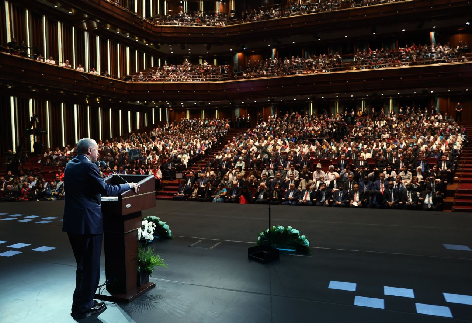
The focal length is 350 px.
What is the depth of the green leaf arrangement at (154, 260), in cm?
288.3
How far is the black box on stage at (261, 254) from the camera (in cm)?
371.7
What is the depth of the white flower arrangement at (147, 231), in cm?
348.0
